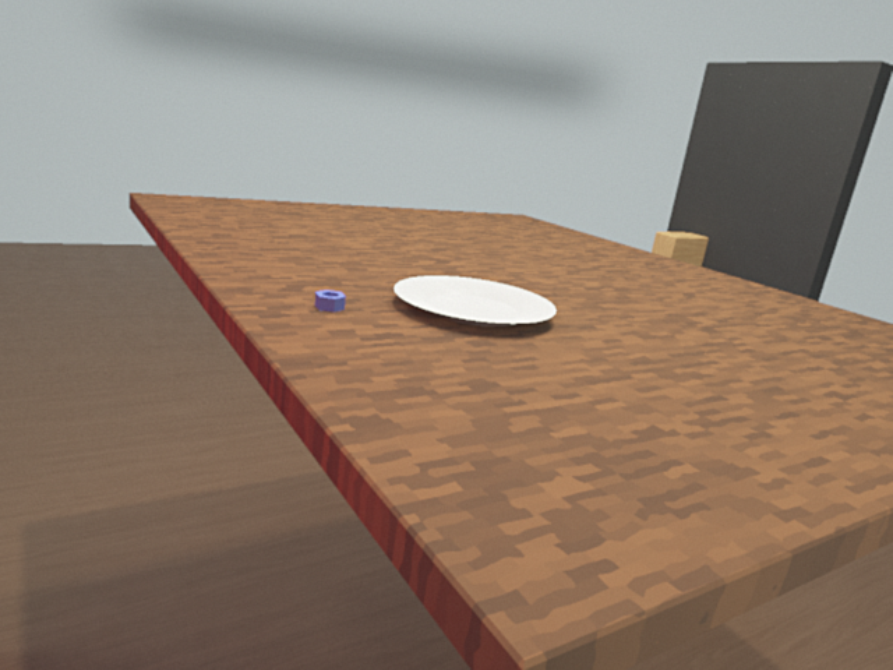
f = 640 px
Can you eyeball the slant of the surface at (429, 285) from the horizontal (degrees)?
roughly 16 degrees
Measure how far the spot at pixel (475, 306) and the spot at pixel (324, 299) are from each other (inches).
roughly 6.5 inches
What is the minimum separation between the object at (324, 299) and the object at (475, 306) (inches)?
roughly 2.2 inches
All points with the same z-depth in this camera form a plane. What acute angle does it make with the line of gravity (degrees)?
roughly 18 degrees
